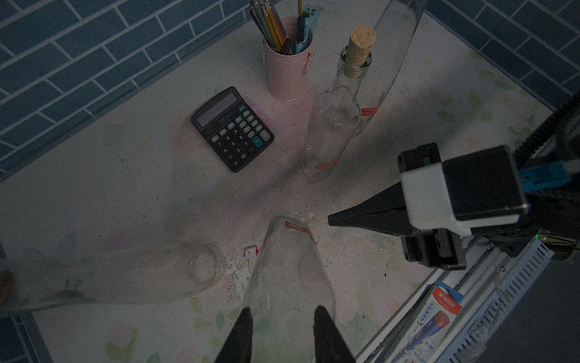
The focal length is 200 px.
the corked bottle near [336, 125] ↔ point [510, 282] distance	44.9 cm
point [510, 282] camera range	38.2 cm
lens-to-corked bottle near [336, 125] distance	26.0 cm
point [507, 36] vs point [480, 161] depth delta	39.5 cm
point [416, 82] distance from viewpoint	50.1 cm
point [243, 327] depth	7.9 cm
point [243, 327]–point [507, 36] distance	81.5 cm
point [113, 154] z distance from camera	45.3 cm
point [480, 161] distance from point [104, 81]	65.1 cm
